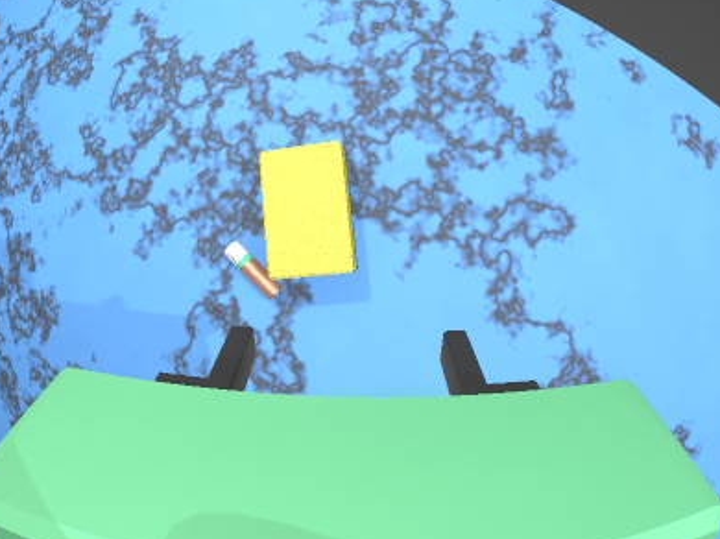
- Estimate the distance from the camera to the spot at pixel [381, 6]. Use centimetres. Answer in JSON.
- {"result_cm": 32.0}
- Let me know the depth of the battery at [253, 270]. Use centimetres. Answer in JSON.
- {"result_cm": 31.9}
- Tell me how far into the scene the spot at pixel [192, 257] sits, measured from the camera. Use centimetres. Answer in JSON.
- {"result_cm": 33.9}
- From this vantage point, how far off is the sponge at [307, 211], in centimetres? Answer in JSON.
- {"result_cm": 29.8}
